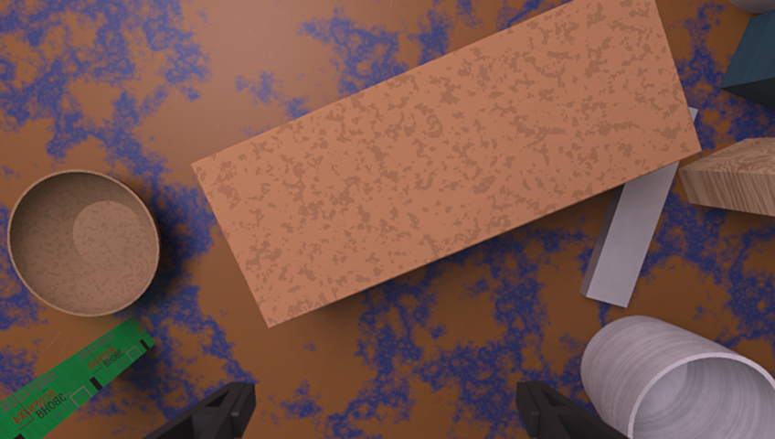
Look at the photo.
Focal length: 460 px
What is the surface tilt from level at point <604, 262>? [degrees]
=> 0
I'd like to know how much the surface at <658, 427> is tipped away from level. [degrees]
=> 84
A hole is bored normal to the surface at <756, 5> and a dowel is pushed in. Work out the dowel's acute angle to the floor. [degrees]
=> 6
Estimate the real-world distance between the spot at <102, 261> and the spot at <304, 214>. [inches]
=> 7
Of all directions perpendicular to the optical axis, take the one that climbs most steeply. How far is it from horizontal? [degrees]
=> 8
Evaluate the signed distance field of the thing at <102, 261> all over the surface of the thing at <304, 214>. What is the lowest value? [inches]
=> 2
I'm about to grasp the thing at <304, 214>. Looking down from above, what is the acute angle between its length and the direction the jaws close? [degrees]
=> 22
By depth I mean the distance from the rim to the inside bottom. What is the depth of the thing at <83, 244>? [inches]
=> 1
